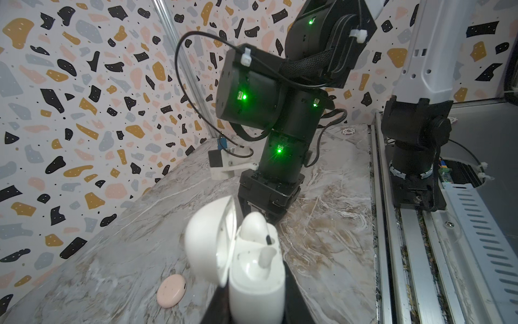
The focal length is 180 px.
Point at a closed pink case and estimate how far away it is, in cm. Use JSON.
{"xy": [170, 290], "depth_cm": 31.1}
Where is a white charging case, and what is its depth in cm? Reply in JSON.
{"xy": [256, 274], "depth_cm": 6.2}
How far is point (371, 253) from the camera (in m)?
0.284
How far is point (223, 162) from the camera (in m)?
0.278
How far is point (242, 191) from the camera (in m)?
0.241
